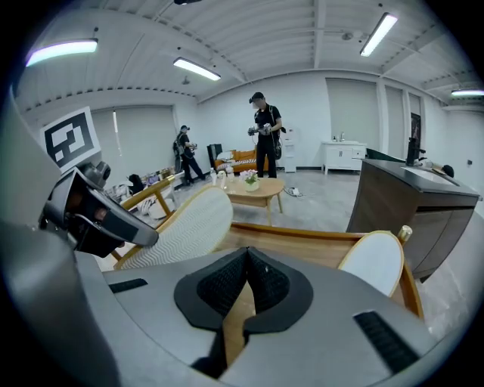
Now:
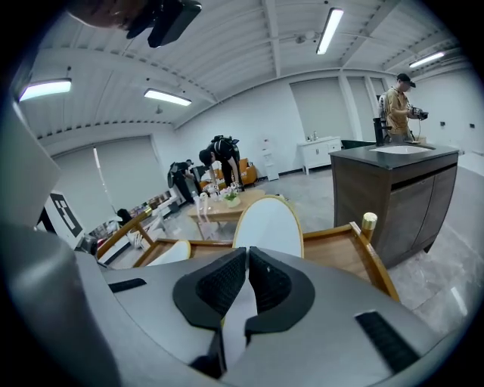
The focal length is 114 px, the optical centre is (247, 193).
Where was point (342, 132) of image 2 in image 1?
[370, 141]
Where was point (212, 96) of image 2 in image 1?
[242, 75]
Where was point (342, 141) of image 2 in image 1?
[368, 150]
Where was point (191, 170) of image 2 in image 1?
[209, 147]
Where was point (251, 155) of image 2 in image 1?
hidden
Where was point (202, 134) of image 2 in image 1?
[225, 113]
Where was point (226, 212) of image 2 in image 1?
[242, 194]
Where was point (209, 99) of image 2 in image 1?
[239, 78]
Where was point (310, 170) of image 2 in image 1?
[329, 171]
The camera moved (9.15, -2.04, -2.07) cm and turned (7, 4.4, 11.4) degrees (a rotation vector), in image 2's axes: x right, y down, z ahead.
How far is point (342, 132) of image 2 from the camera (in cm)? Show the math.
Match in image 1: (370, 141)
Lens distortion: too large to triangulate
Depth ≈ 238.2 cm
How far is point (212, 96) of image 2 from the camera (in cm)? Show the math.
Match in image 1: (242, 75)
Lens distortion: too large to triangulate
Depth ≈ 249.8 cm
